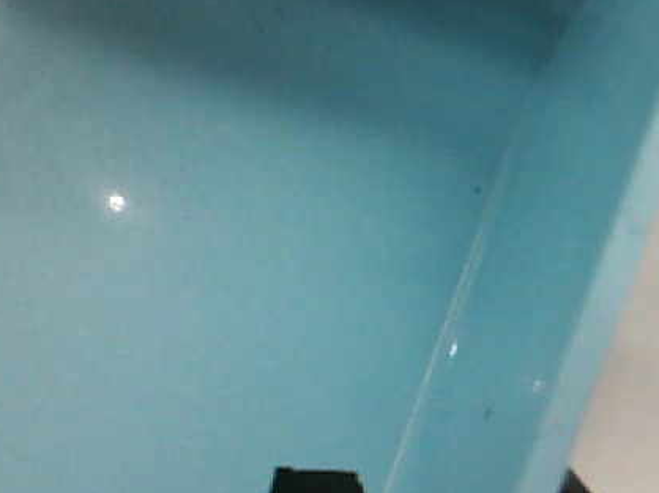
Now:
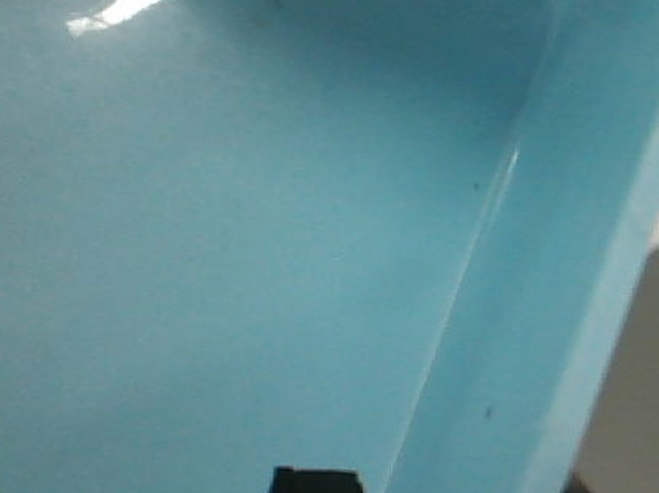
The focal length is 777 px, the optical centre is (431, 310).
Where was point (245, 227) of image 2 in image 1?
[248, 231]
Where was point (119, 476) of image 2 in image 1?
[123, 477]
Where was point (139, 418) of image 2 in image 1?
[144, 419]
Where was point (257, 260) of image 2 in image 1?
[260, 264]
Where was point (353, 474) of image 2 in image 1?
on the gripper
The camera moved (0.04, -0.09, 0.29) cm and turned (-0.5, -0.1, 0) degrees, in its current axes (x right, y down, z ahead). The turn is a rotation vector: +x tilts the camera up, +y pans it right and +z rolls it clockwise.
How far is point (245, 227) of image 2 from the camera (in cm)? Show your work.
Match in image 1: (248, 231)
Lens distortion: small
Corrected for the turn = (248, 231) rotated by (0.5, 0.1, 0) degrees = (249, 224)
Disparity in x = 249 - 245 = 4 px, too small to triangulate
Depth ≈ 19.7 cm
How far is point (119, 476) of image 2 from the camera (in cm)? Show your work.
Match in image 1: (123, 477)
Lens distortion: small
Corrected for the turn = (123, 477) rotated by (0.5, 0.1, 0) degrees = (125, 470)
Disparity in x = 125 - 119 = 6 px, too small to triangulate
Depth ≈ 19.1 cm
